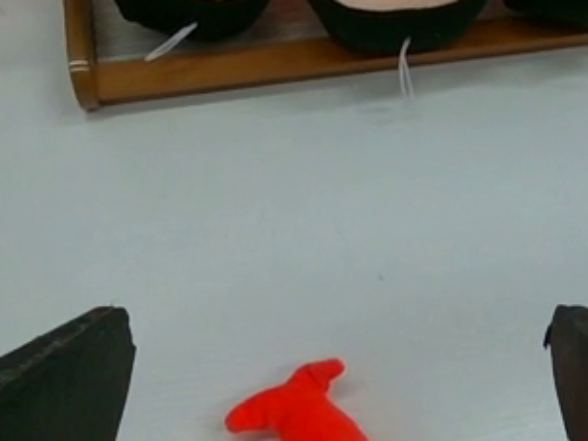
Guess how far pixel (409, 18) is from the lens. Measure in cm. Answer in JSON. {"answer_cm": 42.1}
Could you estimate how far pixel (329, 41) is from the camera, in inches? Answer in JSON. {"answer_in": 18.6}
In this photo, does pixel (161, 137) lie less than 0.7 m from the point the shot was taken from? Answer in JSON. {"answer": true}
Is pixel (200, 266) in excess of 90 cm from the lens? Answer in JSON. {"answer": false}
